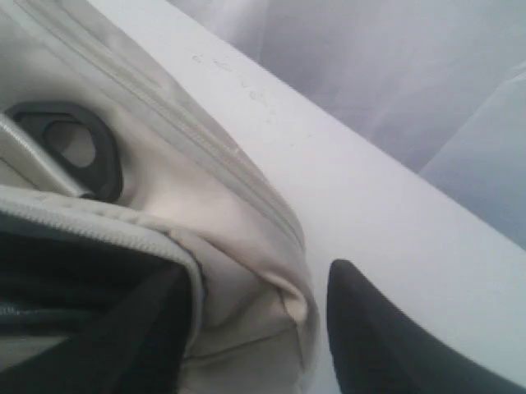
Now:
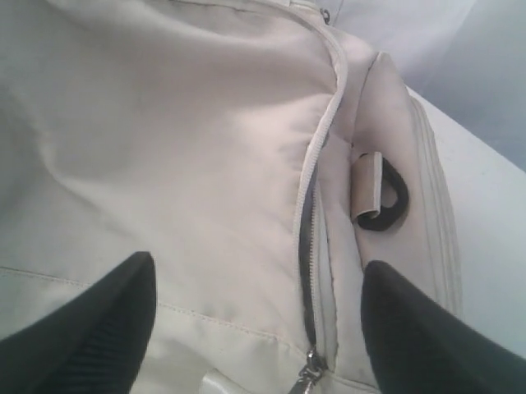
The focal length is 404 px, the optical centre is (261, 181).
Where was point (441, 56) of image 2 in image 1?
[269, 27]
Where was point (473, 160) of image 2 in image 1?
[294, 133]
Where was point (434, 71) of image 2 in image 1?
[265, 45]
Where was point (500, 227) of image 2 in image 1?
[319, 206]
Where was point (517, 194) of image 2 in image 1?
[340, 167]
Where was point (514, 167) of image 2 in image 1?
[337, 138]
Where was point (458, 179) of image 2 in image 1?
[275, 154]
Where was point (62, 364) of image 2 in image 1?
on the gripper
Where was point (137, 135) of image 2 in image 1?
out of view
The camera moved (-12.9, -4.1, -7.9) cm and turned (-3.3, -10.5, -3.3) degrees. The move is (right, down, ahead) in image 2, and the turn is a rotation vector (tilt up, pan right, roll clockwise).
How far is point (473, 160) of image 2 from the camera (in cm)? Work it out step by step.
In image 1: (294, 133)
Lens distortion: small
With the camera's turn undone = (294, 133) rotated by (3.3, 10.5, 3.3) degrees = (375, 111)
Parallax in x = 375 - 473 = -98 px
Pixels from centre = 375 - 261 = 114 px
Depth = (focal length * move right - pixels from centre * move ahead) / parallax = (404 * (-12.9) - 114 * (-7.9)) / (-98) = (-5211.6 - (-900.6)) / (-98) = -4311 / (-98) = 44.0 cm
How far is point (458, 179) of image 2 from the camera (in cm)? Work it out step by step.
In image 1: (275, 154)
Lens distortion: small
With the camera's turn undone = (275, 154) rotated by (3.3, 10.5, 3.3) degrees = (353, 133)
Parallax in x = 353 - 458 = -105 px
Pixels from centre = 353 - 261 = 92 px
Depth = (focal length * move right - pixels from centre * move ahead) / parallax = (404 * (-12.9) - 92 * (-7.9)) / (-105) = (-5211.6 - (-726.8)) / (-105) = -4484.8 / (-105) = 42.7 cm
